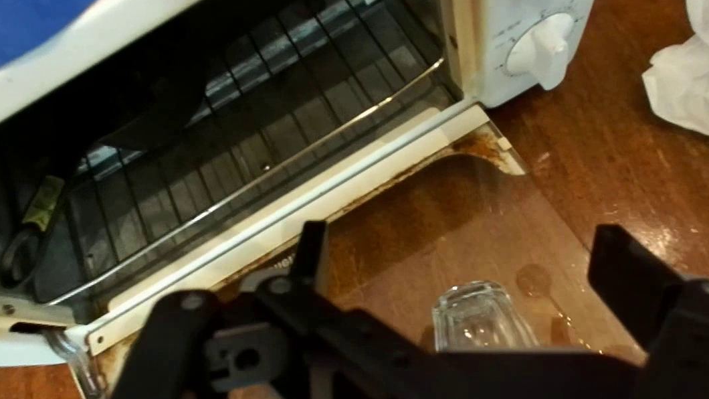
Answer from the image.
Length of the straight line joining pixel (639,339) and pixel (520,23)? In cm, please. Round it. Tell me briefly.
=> Approximately 15 centimeters.
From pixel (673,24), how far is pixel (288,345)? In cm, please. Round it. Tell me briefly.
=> Around 32 centimeters, point to point.
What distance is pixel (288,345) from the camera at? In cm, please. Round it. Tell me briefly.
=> Roughly 11 centimeters from the viewpoint.
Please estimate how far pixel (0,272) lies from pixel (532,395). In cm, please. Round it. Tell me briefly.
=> Estimated: 28 centimeters.
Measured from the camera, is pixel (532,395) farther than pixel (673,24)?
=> no
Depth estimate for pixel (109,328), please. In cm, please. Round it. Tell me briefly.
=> Approximately 30 centimeters.
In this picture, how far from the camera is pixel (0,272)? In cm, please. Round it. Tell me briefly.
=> 26 centimeters.
